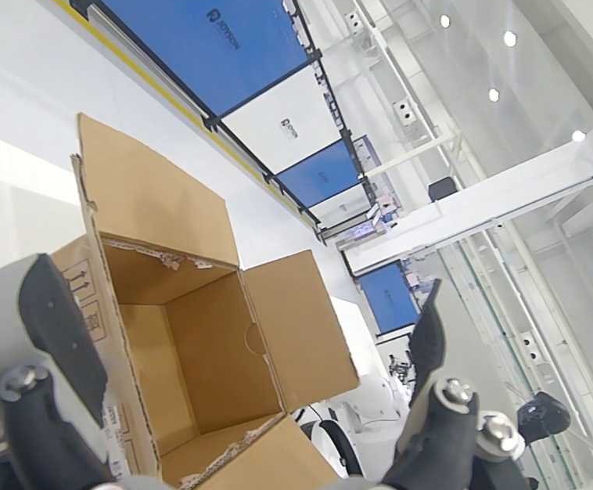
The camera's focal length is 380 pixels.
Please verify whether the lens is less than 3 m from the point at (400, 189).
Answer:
No
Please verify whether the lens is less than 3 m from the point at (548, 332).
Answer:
No
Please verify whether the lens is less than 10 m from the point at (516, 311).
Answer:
Yes
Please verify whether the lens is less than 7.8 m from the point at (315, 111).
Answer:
Yes
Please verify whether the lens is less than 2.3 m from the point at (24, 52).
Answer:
Yes
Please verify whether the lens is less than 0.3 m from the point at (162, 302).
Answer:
No
